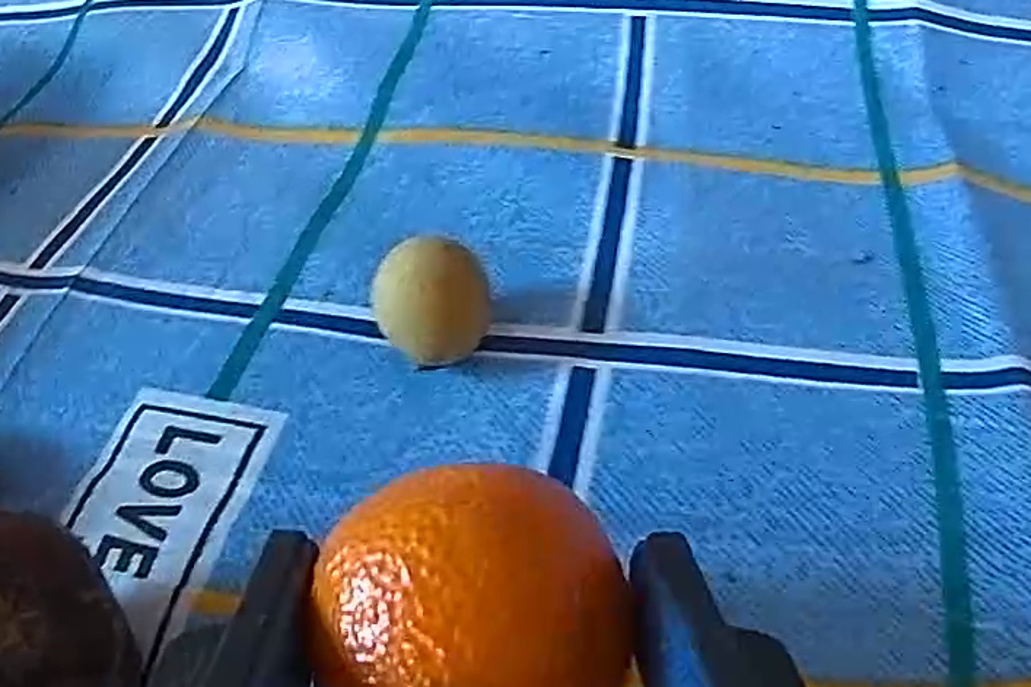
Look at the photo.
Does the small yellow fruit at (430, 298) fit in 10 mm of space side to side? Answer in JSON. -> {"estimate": false}
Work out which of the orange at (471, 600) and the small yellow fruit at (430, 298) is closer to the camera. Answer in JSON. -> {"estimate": "orange"}
